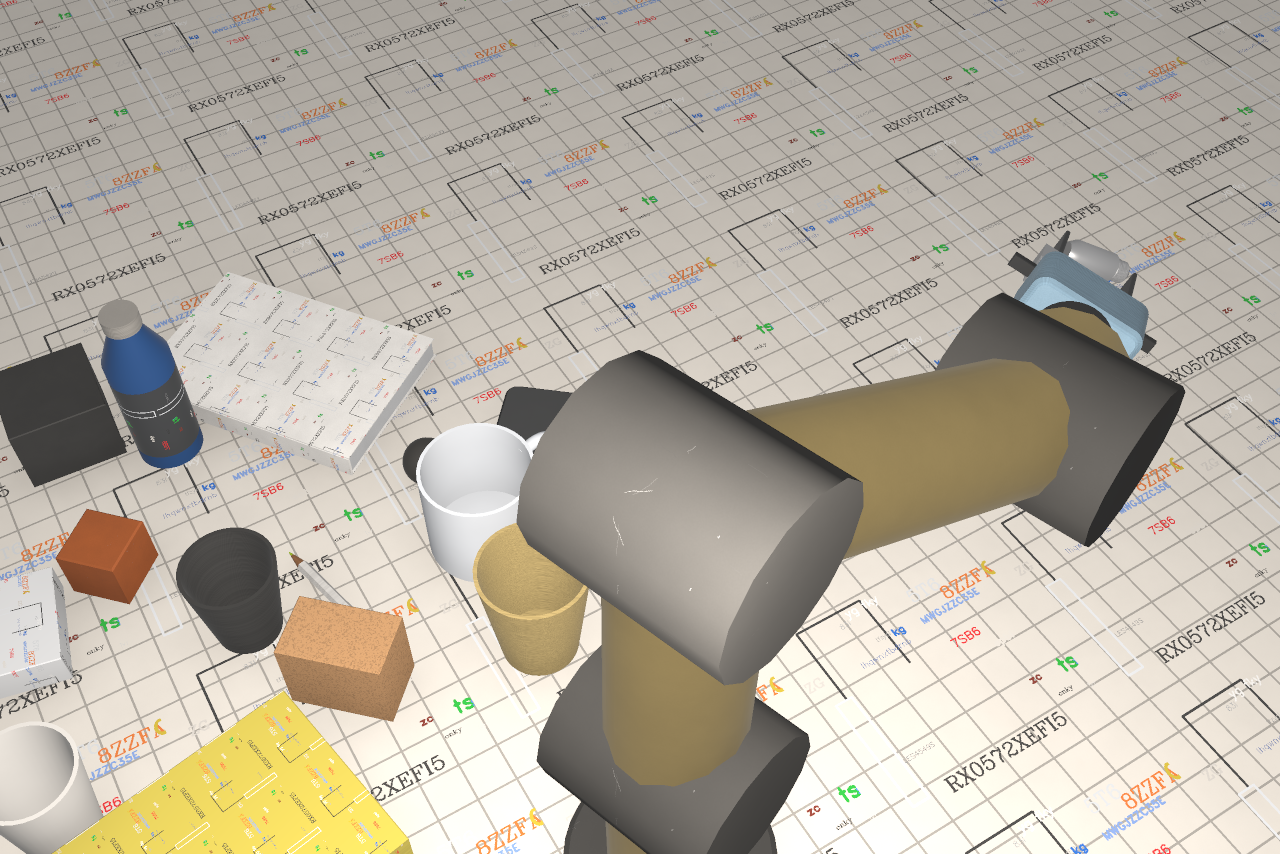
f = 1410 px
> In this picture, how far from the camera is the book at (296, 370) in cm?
About 123 cm.
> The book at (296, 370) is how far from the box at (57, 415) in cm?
About 20 cm.
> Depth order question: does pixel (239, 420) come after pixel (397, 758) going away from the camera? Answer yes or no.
Yes.
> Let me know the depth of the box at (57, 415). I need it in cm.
About 114 cm.
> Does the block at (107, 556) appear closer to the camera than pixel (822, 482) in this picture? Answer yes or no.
No.
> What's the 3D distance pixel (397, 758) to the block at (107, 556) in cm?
About 27 cm.
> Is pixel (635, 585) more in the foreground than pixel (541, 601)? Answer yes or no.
Yes.
